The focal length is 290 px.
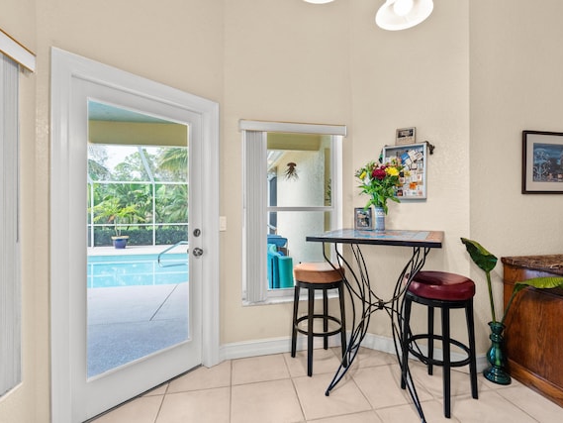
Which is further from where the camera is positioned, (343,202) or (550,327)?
(343,202)

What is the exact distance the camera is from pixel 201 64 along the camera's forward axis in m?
2.40

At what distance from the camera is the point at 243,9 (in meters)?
2.60

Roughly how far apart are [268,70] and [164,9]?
2.97 ft

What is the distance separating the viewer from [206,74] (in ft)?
8.00

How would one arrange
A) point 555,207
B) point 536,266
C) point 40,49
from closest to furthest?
point 40,49 → point 536,266 → point 555,207

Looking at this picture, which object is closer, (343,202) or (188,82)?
(188,82)

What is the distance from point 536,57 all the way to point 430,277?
2000mm

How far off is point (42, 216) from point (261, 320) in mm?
1799

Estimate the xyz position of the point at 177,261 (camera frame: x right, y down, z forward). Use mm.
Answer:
(-807, 386, 2317)

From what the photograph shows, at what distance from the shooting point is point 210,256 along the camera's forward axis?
2.42 m

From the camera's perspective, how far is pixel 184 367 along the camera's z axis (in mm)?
2350

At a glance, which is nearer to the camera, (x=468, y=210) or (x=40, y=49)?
(x=40, y=49)

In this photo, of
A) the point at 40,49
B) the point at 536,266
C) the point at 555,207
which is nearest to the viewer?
the point at 40,49

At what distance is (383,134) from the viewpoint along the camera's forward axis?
8.75 feet

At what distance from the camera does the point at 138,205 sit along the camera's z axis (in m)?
2.13

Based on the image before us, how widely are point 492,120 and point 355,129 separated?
1.09m

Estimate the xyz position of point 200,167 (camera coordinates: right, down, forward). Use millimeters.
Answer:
(-659, -354, 2415)

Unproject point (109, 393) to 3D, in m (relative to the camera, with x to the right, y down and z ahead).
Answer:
(-1.11, 1.17, 1.93)

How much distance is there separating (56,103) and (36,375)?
1.49 metres

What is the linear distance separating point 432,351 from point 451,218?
107 cm

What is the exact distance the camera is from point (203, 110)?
2389 mm

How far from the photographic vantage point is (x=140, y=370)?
2.09m
